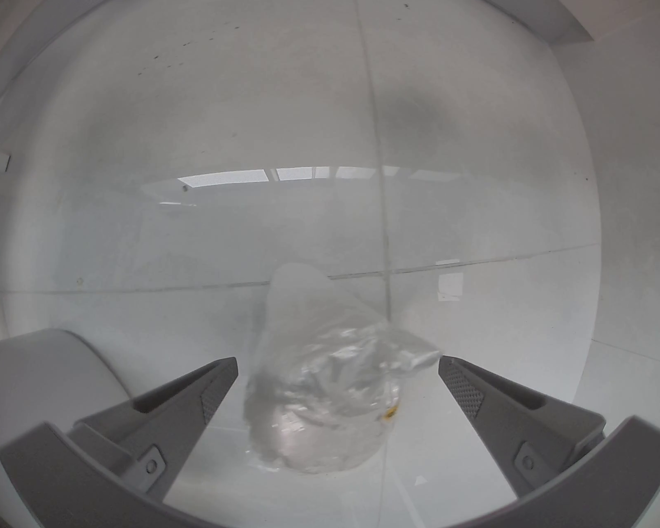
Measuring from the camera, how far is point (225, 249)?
137mm

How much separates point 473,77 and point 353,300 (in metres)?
0.269

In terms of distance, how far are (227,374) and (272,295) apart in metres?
0.067

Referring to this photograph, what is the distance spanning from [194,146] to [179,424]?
0.165 m

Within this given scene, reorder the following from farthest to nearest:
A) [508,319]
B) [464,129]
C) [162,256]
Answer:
[508,319], [464,129], [162,256]

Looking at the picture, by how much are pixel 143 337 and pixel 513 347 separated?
0.363m

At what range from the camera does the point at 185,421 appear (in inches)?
2.08

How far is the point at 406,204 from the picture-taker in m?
0.153

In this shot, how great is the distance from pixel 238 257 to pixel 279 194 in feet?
0.168

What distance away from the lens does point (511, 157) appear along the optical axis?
0.550 ft

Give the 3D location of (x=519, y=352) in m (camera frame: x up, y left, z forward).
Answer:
(-0.107, -0.225, 0.190)

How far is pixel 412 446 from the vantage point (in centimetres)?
17.4

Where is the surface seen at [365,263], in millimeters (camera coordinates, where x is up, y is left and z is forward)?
(1, -26, 152)

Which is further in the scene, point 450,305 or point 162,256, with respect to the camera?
point 450,305

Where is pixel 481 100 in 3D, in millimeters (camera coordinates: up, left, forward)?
(172, -161, 158)

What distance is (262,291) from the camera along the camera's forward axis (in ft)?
0.471

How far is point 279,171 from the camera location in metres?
0.138

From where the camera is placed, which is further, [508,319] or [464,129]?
[508,319]

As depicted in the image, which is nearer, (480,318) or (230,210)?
(230,210)

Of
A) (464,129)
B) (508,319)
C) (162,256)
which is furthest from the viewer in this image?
(508,319)

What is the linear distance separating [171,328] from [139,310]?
0.103 ft

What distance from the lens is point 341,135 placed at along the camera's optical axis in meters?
0.142

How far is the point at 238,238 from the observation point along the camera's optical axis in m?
0.138
